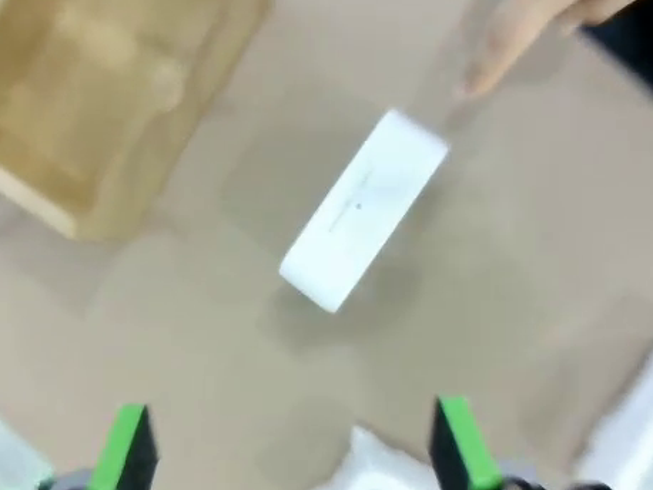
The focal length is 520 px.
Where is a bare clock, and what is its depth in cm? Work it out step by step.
Location: (364, 210)
Edges: (303, 294), (421, 126)
Size in pixels = sqrt((421 - 303)^2 + (294 - 126)^2) = 205 px
Real size ≈ 13.3 cm
Distance from the camera = focal length * real size / size in pixels = 520 * 13.3 / 205 = 33.7 cm
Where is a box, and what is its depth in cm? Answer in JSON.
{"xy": [86, 70], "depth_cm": 42.3}
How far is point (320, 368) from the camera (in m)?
0.405
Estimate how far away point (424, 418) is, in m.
0.394
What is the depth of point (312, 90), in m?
0.397
